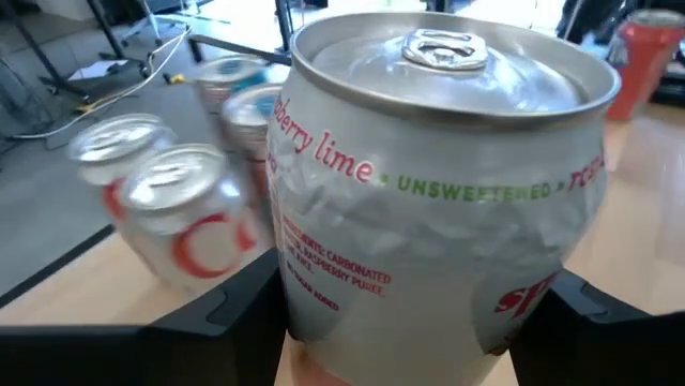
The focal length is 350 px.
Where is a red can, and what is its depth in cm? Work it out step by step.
Pixel: (650, 33)
Edges: (610, 48), (662, 75)
Apparent span = √((662 - 610)² + (75 - 48)²) = 59 px
True span ≈ 6.8 cm
Depth = focal length · true span / apparent span = 350 · 6.8 / 59 = 40.3 cm
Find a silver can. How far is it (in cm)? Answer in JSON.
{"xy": [227, 74], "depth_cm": 25.3}
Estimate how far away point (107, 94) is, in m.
2.713
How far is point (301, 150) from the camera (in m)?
0.062
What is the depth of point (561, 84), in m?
0.069
